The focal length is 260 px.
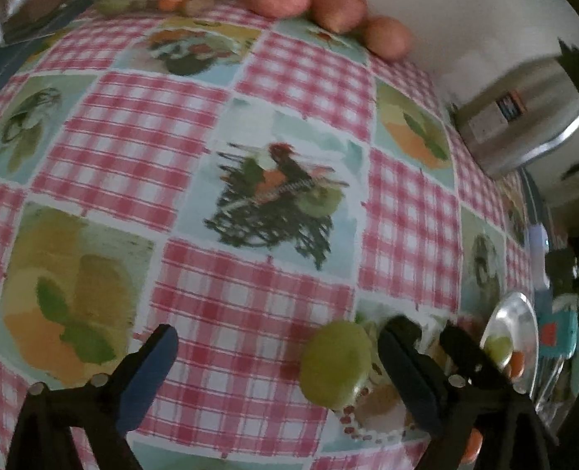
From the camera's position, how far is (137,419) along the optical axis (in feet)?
0.186

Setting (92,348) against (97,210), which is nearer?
(92,348)

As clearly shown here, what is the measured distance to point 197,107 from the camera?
0.167m

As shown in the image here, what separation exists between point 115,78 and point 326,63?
207mm

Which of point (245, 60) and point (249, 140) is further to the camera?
point (245, 60)

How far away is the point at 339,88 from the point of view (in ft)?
0.717

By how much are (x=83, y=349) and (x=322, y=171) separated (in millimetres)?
202

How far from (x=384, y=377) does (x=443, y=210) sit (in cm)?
16.8

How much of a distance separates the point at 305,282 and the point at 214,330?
0.207 feet

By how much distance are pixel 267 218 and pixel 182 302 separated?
73mm

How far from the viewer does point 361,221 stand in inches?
7.24

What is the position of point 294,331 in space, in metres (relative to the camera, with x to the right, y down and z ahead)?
(0.004, 0.059, 0.148)

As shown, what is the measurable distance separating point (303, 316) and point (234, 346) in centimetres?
4.6

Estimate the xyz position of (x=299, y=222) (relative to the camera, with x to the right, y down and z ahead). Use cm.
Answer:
(0.6, -0.8, 16.8)

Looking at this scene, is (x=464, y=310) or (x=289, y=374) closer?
(x=289, y=374)

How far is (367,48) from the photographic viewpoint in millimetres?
275

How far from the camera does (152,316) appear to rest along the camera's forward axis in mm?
124

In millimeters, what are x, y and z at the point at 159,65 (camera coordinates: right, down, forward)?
(-111, -153, 167)

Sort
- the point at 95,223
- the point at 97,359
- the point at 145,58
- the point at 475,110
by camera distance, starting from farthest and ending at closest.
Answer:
the point at 475,110 > the point at 145,58 > the point at 95,223 > the point at 97,359

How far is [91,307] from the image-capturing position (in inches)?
4.41

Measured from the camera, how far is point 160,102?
0.522 feet

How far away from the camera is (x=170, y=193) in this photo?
146 millimetres

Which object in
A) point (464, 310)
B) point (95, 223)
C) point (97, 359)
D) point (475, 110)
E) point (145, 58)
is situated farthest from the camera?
point (475, 110)
